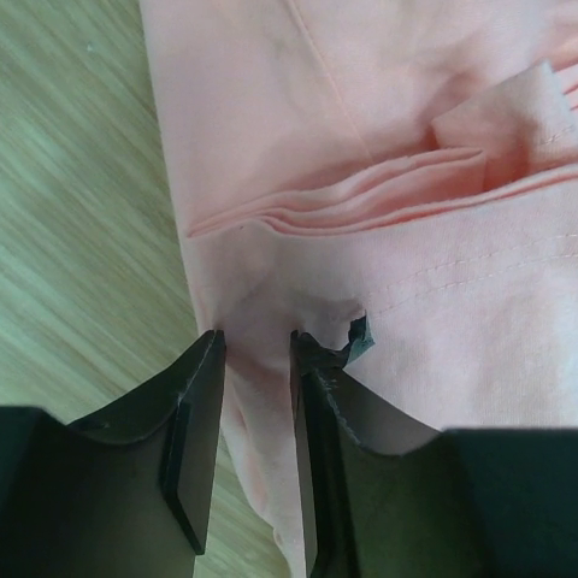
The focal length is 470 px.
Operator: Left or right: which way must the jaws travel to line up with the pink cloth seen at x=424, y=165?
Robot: Going by the photo, right.
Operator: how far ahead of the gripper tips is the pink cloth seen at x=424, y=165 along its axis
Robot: 27 millimeters more.
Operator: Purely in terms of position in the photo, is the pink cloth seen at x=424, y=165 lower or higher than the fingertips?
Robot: The pink cloth seen at x=424, y=165 is higher in the photo.
